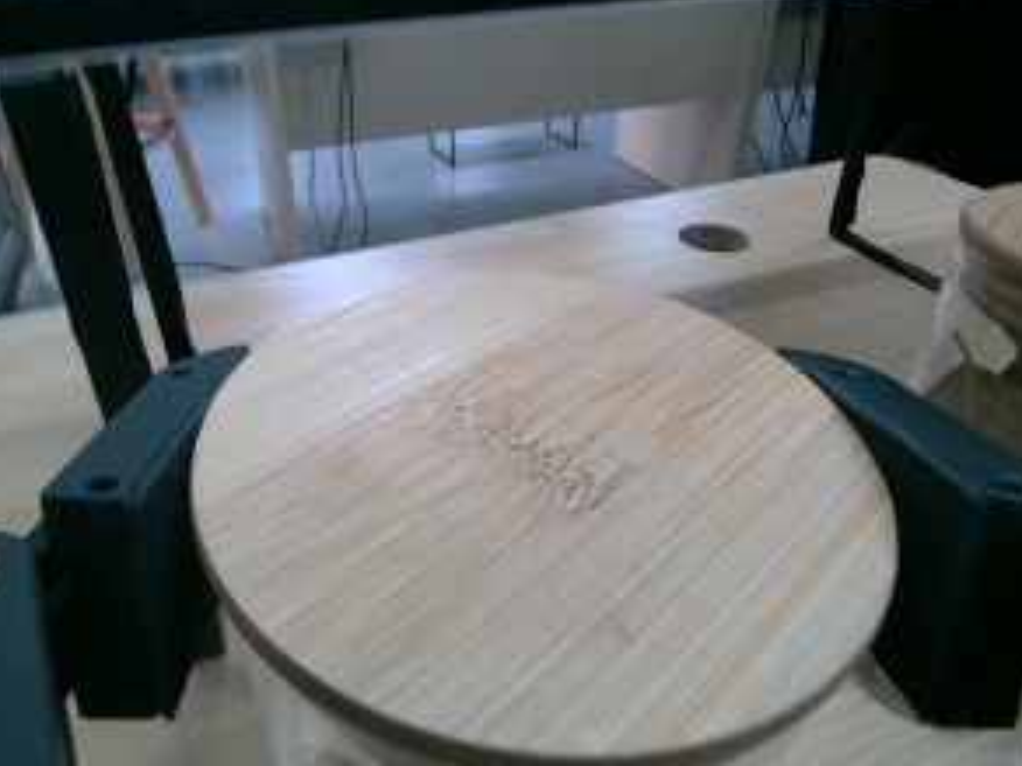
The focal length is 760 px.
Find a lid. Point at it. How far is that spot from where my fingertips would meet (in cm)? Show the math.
Where the fingertips would meet: pixel (504, 397), depth ≈ 11.4 cm
Lid: pixel (540, 505), depth ≈ 7.1 cm
Forward = object depth − fingertip depth = 7.1 − 11.4 = -4.3 cm
Right of the fingertips ≈ 0.0 cm
Down from the fingertips ≈ 0.7 cm
Straight-line distance = √(forward² + right² + down²) = √((-4.3)² + 0.0² + 0.7²) = 4.4 cm
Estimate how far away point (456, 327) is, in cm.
9.7
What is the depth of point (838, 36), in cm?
147.1
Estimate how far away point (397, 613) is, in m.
0.061
